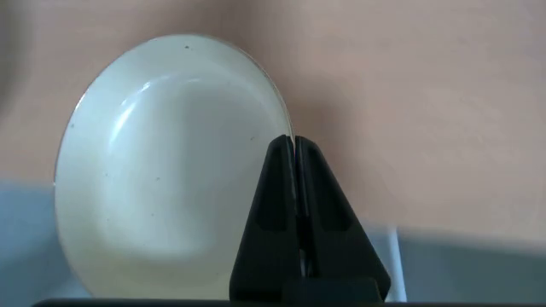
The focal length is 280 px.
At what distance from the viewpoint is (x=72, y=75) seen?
0.890 ft

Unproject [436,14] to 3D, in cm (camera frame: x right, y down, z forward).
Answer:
(12.4, -10.6, 21.3)

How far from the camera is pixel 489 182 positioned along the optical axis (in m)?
0.179

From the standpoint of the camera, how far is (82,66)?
0.888ft

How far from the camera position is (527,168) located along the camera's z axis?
177 mm

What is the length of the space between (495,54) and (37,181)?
0.383 metres

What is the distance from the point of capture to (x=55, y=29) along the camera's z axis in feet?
0.941

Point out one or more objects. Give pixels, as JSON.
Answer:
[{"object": "small bowl", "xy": [166, 162]}]

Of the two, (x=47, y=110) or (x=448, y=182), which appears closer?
(x=448, y=182)

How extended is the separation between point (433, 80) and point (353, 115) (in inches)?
2.42

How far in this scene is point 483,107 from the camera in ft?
0.625

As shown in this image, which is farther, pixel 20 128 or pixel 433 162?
pixel 20 128

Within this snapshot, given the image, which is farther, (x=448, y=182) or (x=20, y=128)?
(x=20, y=128)

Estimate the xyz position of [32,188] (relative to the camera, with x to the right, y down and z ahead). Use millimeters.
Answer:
(-215, 31, 251)

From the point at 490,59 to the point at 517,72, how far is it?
0.059ft

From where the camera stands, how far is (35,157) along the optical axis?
0.257 metres

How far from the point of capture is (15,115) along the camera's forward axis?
10.75 inches

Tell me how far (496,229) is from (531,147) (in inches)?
2.31
